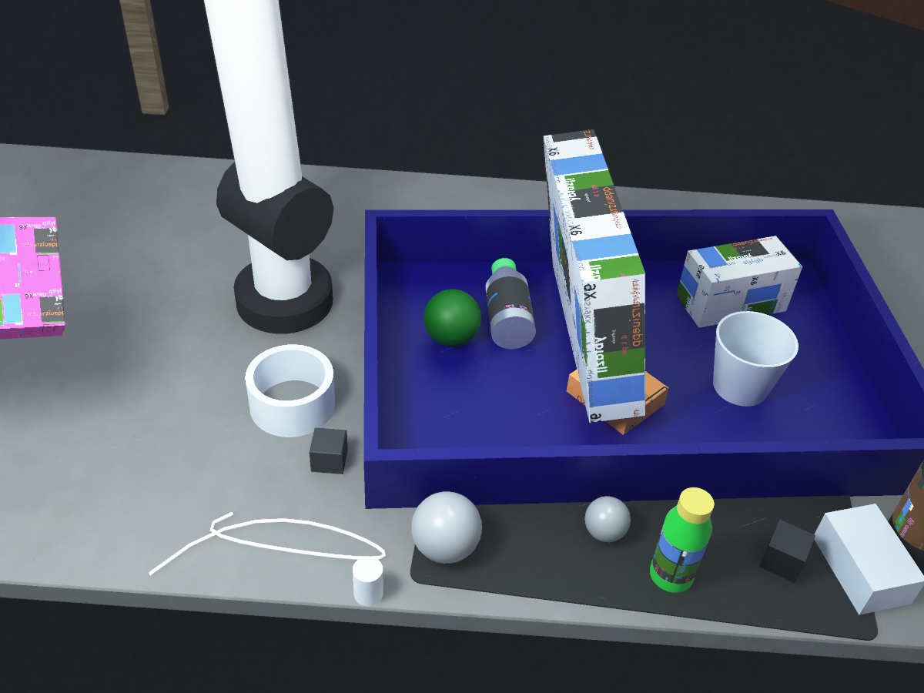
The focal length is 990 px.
What depth would a depth sensor at the camera report for the cup @ x=754, y=347? 44.5 in.
Depth estimate for the ball @ x=607, y=519, please. 37.0 in.
Give me the range from the camera to the point at x=776, y=171. 104.1 in.
From the viewpoint of this shot, is the point at x=387, y=299 under 20 in away? No.
